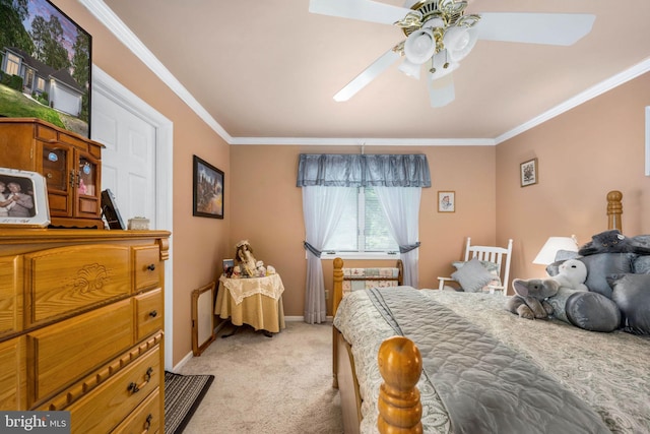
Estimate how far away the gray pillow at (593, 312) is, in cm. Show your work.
Edges: (565, 313), (620, 313)
True size: about 28.7 cm
Apparent size = 620 - 565 = 55 px
Focal length: about 280 px
Depth = focal length * true size / apparent size = 280 * 28.7 / 55 = 146.1 cm
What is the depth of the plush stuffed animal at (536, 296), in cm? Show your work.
Edges: (512, 287), (559, 287)
True size: about 28.0 cm
Apparent size = 559 - 512 = 47 px
Depth = focal length * true size / apparent size = 280 * 28.0 / 47 = 166.8 cm
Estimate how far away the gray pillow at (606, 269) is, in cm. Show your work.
Edges: (578, 258), (634, 258)
True size: about 34.3 cm
Apparent size = 634 - 578 = 56 px
Depth = focal length * true size / apparent size = 280 * 34.3 / 56 = 171.5 cm
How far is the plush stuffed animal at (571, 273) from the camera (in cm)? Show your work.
Edges: (551, 277), (586, 277)
True size: about 22.5 cm
Apparent size = 586 - 551 = 35 px
Depth = focal length * true size / apparent size = 280 * 22.5 / 35 = 180.0 cm
